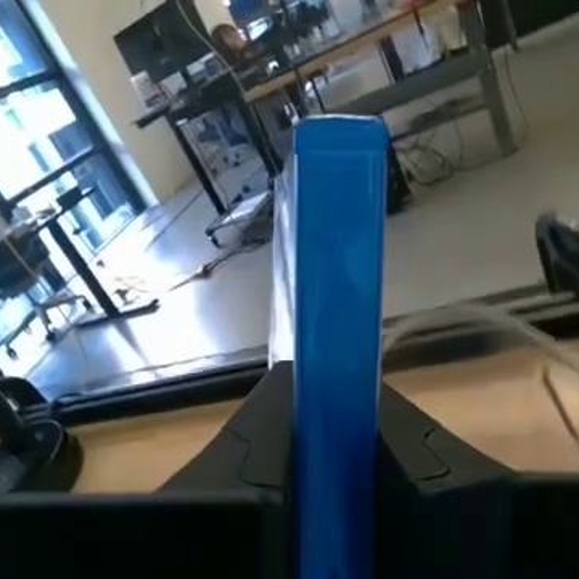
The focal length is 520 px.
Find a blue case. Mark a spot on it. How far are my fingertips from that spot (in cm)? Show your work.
Where the fingertips would meet: pixel (314, 380), depth ~ 10.9 cm
Blue case: pixel (341, 143), depth ~ 6.5 cm
Forward = object depth - fingertip depth = 6.5 - 10.9 = -4.4 cm
Right of the fingertips ~ -0.1 cm
Down from the fingertips ~ -3.7 cm
Straight-line distance = sqrt(forward**2 + right**2 + down**2) = sqrt((-4.4)**2 + (-0.1)**2 + (-3.7)**2) = 5.7 cm
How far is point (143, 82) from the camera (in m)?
3.30
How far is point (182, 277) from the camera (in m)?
3.29
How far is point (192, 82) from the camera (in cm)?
315.6
